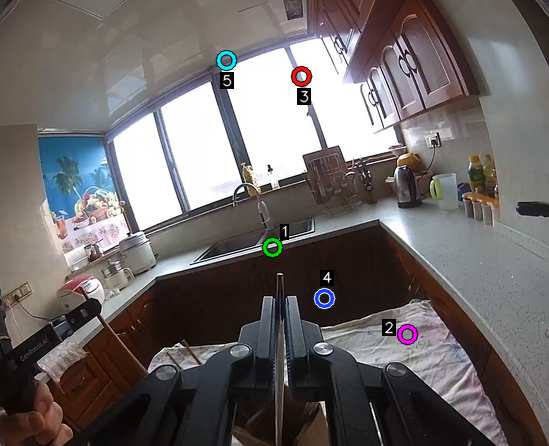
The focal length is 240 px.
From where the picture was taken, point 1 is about 1.2 m away.
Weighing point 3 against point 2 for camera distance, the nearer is point 2.
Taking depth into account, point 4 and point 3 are 1.6 m apart.
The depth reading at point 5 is 1.6 m.
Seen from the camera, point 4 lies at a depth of 1.2 m.
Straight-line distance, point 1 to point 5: 1.6 m.
